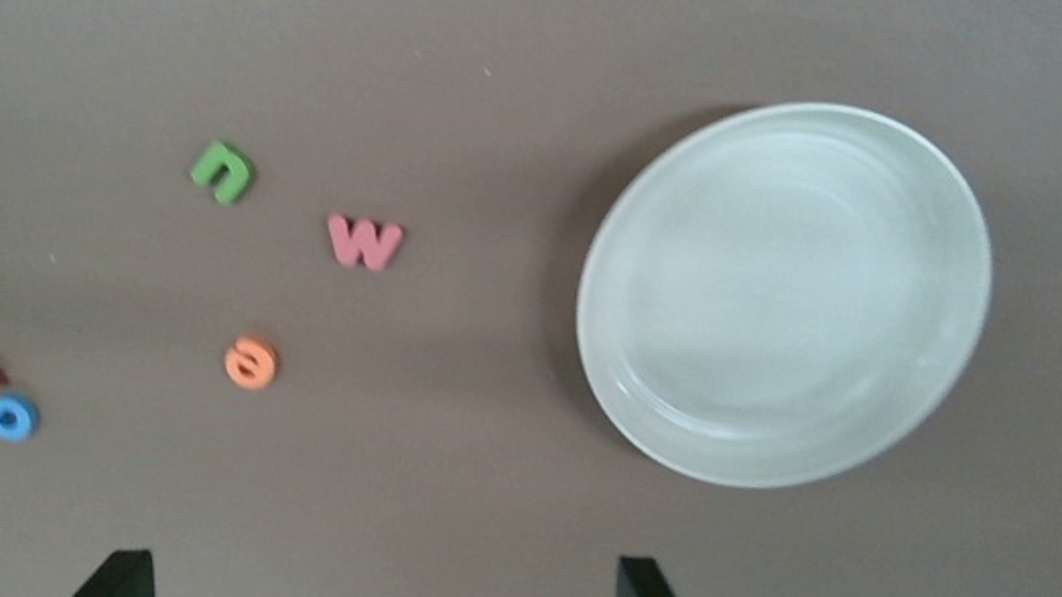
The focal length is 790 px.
The real-world width of the plate is close to 19.9 centimetres.
